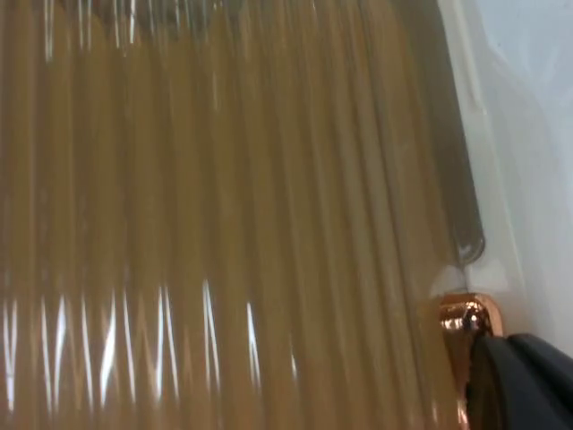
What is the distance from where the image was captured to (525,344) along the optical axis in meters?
0.111

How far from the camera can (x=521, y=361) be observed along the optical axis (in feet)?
0.337

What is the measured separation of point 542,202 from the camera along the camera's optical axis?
0.825 ft

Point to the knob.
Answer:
(467, 319)

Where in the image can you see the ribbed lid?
[224, 224]

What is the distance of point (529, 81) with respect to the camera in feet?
0.911

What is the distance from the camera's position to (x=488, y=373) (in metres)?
0.107

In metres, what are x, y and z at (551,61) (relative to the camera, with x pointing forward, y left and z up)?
(0.271, -0.128, 0.080)

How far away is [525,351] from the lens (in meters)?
0.107

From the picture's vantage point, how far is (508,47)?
0.940 feet

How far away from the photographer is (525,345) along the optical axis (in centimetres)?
11.1

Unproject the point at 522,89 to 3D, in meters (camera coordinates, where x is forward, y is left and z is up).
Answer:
(0.280, -0.117, 0.068)
